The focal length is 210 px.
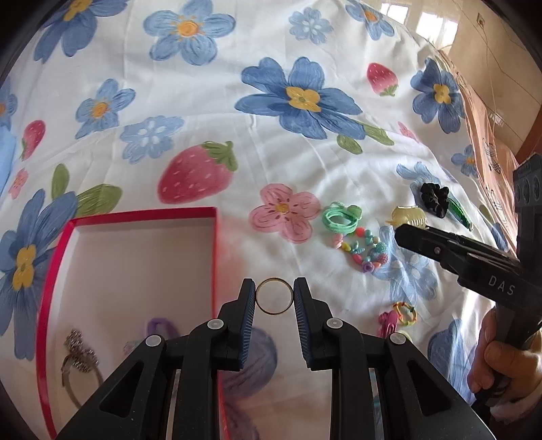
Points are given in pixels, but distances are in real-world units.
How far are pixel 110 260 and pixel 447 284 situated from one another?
415 mm

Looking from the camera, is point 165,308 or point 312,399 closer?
point 312,399

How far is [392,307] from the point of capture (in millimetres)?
182

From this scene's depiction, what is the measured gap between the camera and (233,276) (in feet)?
0.621

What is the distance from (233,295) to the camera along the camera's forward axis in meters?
0.179

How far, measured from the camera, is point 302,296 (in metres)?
0.101

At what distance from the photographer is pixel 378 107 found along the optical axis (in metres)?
0.437

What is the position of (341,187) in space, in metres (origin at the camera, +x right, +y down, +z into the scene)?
(0.089, -0.060, 0.265)

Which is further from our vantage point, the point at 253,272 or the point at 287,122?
the point at 287,122

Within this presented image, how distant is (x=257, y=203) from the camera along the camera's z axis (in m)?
0.239

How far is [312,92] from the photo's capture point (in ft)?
1.259

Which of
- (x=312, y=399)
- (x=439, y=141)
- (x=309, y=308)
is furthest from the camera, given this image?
(x=439, y=141)

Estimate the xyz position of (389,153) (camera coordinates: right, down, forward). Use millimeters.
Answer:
(228, -157, 350)

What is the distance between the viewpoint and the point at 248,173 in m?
0.260

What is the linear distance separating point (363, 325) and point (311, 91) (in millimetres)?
454

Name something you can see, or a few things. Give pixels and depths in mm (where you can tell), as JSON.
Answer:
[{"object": "red box", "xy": [213, 257]}, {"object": "bed", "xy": [305, 162], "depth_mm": 279}, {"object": "thin gold ring", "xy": [274, 301]}, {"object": "purple clip", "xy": [161, 330], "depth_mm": 137}, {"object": "sparkly hairband", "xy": [79, 355]}]

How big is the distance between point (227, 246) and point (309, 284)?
0.089 m

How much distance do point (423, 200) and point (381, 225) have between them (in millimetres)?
126
